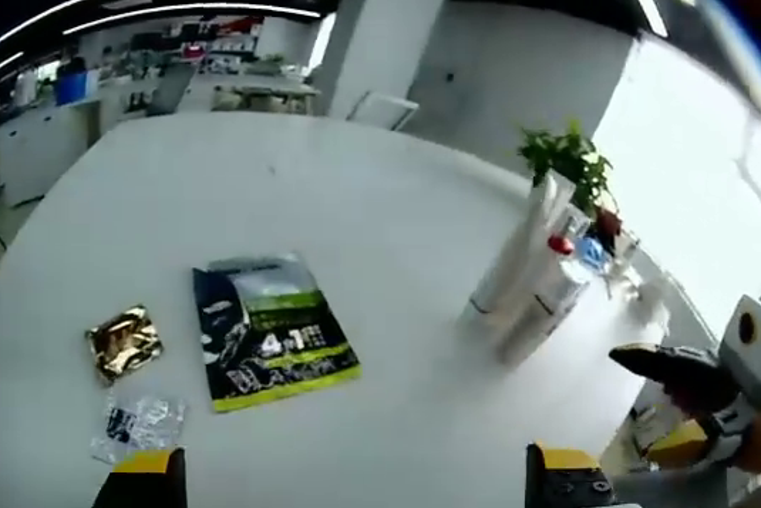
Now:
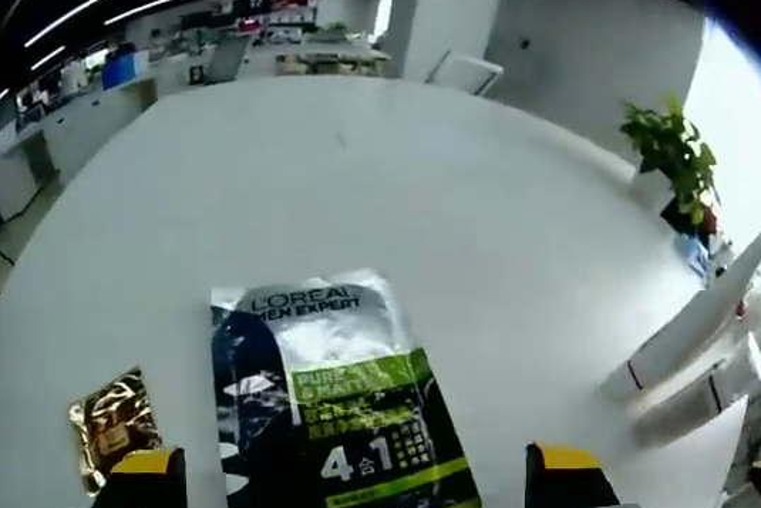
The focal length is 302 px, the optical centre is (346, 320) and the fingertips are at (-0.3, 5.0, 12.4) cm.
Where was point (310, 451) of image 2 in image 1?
[256, 338]
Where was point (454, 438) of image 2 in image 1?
[341, 334]
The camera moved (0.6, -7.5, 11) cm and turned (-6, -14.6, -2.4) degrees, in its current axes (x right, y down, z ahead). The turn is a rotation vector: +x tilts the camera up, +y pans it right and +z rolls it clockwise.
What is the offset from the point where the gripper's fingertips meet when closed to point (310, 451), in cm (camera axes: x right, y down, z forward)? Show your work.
Match in image 1: (256, 338)
Lens distortion: small
Corrected for the turn = (256, 338) rotated by (6, 14.6, 2.4) degrees = (336, 304)
Disparity in y = 304 - 451 = -147 px
Pixels from centre = 304 - 320 = -16 px
Depth = (focal length * move down - pixels from centre * move ahead) / disparity = (302 * (-7.5) - (-16) * 11) / (-147) = (-2265 - (-176)) / (-147) = -2089 / (-147) = 14.2 cm
Right of the camera ≈ -1.8 cm
Down from the camera ≈ 6.6 cm
Offset = (right, down, depth) - fingertips = (-1.8, 6.6, 14.2) - (-0.3, 5.0, 12.4) = (-1.5, 1.6, 1.8) cm
Between the fingers? no
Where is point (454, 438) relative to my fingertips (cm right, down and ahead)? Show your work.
Match in image 1: (341, 334)
Lens distortion: too large to triangulate
Depth by eye ≈ 14.0 cm
Right of the camera ≈ 5.6 cm
Down from the camera ≈ 6.1 cm
Offset = (right, down, depth) - fingertips = (5.6, 6.1, 14.0) - (-0.3, 5.0, 12.4) = (5.9, 1.1, 1.6) cm
Between the fingers? no
